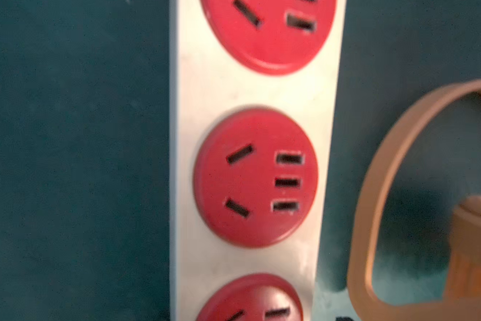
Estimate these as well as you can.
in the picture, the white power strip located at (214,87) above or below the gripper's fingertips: above
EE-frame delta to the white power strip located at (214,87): 1.0cm to the left, 7.8cm up, 0.5cm forward
